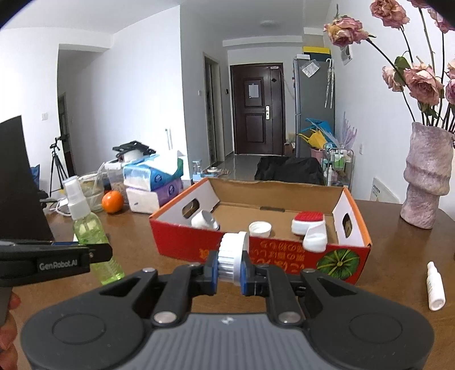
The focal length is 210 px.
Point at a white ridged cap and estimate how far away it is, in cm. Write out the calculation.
Location: (233, 244)
Endpoints: (218, 252), (241, 258)
Apparent size = √((241 − 218)² + (258 − 252)²) = 24 px
Physical size ≈ 1.4 cm
Distance from the camera = focal length × physical size / apparent size = 210 × 1.4 / 24 = 12.2 cm
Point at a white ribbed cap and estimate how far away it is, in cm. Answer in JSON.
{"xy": [78, 204], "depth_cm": 16.8}
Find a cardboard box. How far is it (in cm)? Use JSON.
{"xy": [236, 203], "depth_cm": 51.9}
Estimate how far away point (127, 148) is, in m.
0.531
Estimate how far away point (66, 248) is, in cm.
10.8
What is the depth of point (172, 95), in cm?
250.2
